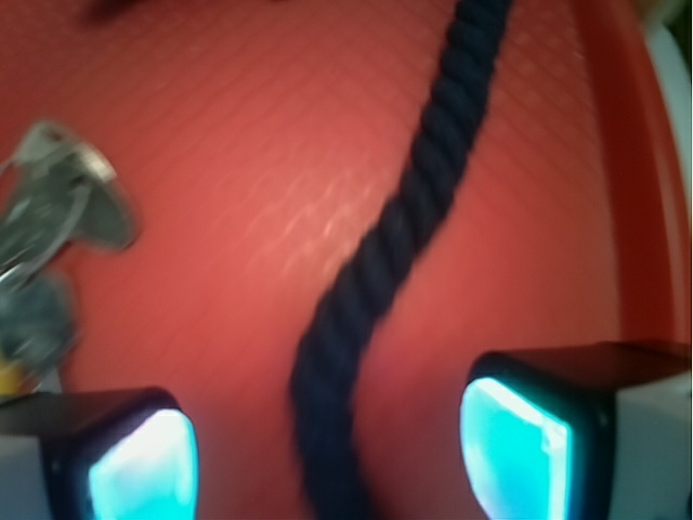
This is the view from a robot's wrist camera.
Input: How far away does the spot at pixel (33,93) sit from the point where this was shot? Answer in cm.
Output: About 11.7 cm from the camera.
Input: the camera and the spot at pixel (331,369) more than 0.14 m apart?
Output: Nope.
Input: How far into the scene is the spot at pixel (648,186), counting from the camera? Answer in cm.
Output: Looks like 10.0 cm.
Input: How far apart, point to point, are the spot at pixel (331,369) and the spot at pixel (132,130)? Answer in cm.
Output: Around 10.0 cm, point to point.
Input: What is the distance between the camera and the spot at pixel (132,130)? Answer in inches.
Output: It's about 4.5 in away.
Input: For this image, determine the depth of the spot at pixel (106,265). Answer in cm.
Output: The camera is 10.8 cm from the spot at pixel (106,265).
